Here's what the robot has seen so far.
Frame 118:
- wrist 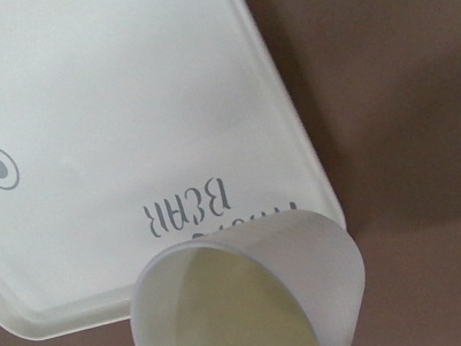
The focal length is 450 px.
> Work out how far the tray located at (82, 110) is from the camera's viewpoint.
0.272 m
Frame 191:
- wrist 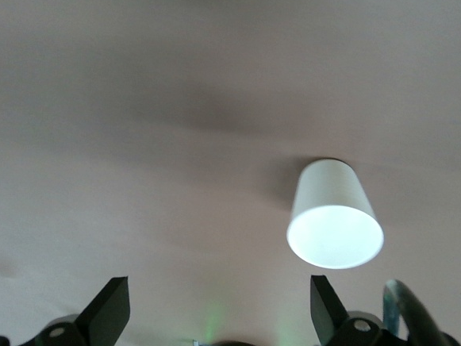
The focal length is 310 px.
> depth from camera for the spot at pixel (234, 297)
0.478 m
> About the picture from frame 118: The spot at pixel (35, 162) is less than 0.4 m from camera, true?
yes
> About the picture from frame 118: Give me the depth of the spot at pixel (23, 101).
0.283 m
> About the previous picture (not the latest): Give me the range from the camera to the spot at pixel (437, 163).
0.217 m
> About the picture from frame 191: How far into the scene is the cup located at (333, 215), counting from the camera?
0.240 m
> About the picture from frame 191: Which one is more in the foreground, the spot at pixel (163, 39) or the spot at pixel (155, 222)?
the spot at pixel (163, 39)
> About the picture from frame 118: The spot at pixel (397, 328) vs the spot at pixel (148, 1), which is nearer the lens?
the spot at pixel (148, 1)
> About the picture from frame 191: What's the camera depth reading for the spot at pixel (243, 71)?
0.267 m
